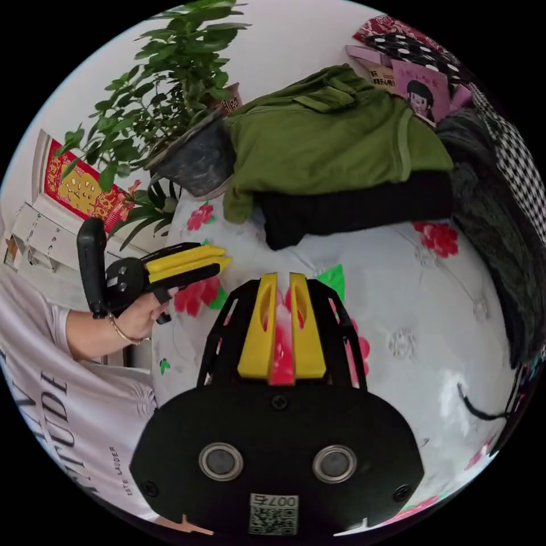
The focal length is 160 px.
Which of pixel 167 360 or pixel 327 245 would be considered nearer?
pixel 327 245

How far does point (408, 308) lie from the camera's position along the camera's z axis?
0.150 meters

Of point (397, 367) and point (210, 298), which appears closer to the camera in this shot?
point (397, 367)

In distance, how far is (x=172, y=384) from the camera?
0.246 metres

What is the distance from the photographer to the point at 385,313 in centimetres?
16.1

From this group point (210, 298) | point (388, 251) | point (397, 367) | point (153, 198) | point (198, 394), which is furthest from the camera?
point (153, 198)

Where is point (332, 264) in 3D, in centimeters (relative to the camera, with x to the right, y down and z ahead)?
(8.2, -1.8, 20.9)

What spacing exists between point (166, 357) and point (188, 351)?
0.077m

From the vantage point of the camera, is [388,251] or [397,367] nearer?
[397,367]

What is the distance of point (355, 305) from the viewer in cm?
18.0

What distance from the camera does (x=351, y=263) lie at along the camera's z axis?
198 mm

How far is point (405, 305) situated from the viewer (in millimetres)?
152

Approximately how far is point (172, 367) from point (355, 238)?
0.409m

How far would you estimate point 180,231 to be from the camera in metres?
0.401

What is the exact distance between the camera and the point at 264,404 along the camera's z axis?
0.141ft

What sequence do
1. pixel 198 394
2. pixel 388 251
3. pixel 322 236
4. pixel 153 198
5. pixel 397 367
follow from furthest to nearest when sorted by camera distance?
pixel 153 198 → pixel 322 236 → pixel 388 251 → pixel 397 367 → pixel 198 394

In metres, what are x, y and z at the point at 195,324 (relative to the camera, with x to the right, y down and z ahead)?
(-0.143, 0.087, 0.271)

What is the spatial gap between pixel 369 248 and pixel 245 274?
194mm

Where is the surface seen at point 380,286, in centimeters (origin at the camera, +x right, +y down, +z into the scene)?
(13.5, 1.1, 17.3)

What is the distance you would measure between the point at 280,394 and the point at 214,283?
0.864ft

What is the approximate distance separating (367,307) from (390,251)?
0.273 ft

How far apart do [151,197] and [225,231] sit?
0.651 metres

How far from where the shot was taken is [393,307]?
0.159 metres
